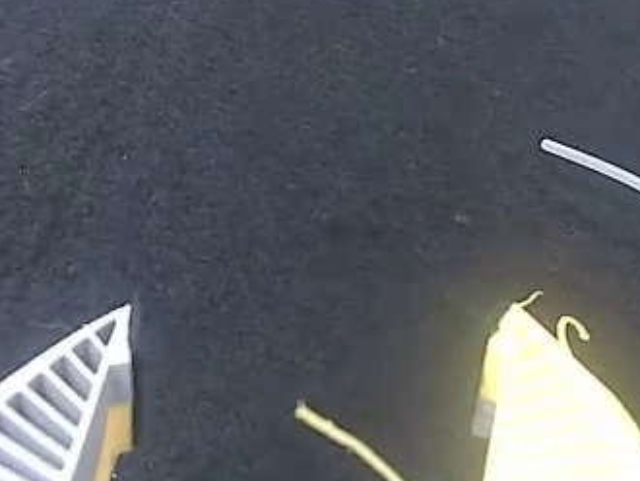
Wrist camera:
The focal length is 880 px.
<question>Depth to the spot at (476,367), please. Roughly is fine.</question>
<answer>approx. 23 centimeters</answer>
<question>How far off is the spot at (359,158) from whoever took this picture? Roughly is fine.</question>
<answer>approx. 26 centimeters</answer>
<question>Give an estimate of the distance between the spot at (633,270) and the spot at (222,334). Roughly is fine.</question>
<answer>approx. 12 centimeters</answer>
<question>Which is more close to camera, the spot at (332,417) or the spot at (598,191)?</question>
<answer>the spot at (332,417)</answer>
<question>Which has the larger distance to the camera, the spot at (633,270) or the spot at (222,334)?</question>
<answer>the spot at (633,270)</answer>
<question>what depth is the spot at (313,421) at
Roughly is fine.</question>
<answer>approx. 21 centimeters</answer>
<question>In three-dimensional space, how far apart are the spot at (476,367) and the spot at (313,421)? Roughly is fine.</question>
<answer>approx. 5 centimeters</answer>
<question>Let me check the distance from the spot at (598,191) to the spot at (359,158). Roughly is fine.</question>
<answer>approx. 7 centimeters</answer>
